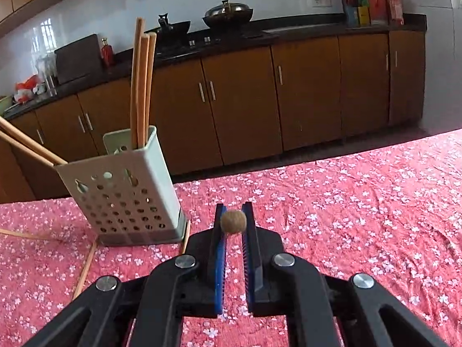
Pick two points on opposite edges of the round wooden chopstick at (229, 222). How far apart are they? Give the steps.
Actual span ~ 1.0 cm
Opposite edges: (220, 222), (246, 222)
Span in the image = 246 - 220 = 26 px
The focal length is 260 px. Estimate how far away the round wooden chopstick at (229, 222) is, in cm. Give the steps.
Distance from the camera = focal length * actual span / span in the image = 260 * 1.0 / 26 = 10.0 cm
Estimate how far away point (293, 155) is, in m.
1.651
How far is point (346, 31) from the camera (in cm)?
129.2
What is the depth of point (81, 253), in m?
0.311
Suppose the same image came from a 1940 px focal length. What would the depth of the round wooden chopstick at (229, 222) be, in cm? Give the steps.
Distance from the camera = focal length * actual span / span in the image = 1940 * 1.0 / 26 = 74.6 cm
